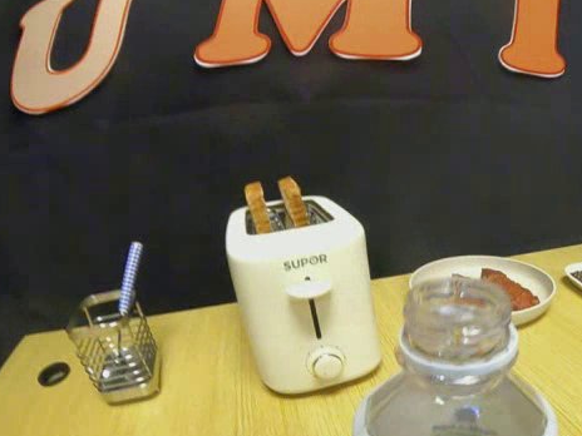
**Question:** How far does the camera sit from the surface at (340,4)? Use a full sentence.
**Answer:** The camera sees the surface at (340,4) at a depth of 53.2 cm.

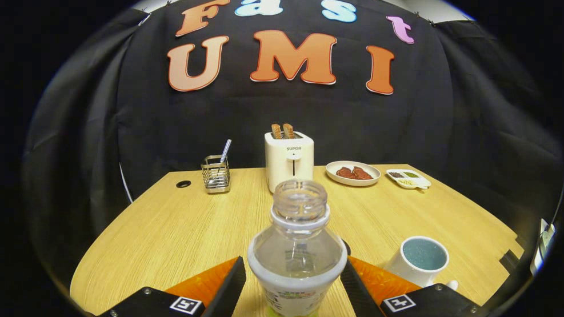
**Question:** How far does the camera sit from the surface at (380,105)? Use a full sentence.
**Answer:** The camera sees the surface at (380,105) at a depth of 72.4 cm.

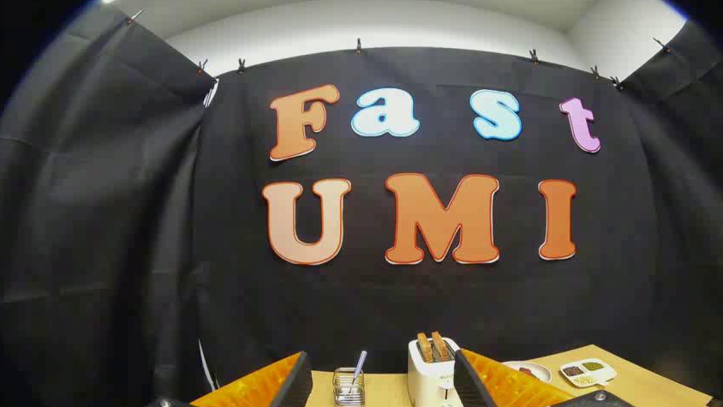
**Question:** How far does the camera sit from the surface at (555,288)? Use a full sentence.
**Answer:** The camera sees the surface at (555,288) at a depth of 69.7 cm.

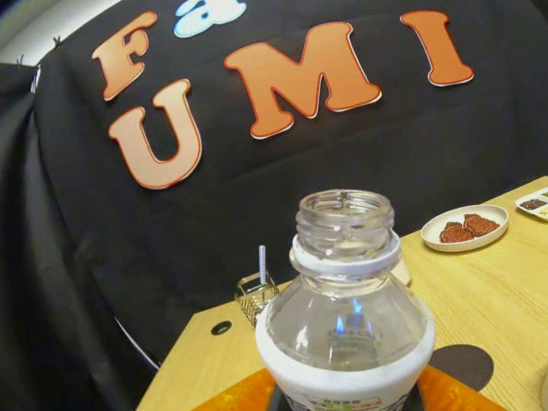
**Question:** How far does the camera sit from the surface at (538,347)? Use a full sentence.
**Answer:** The camera sees the surface at (538,347) at a depth of 20.2 cm.

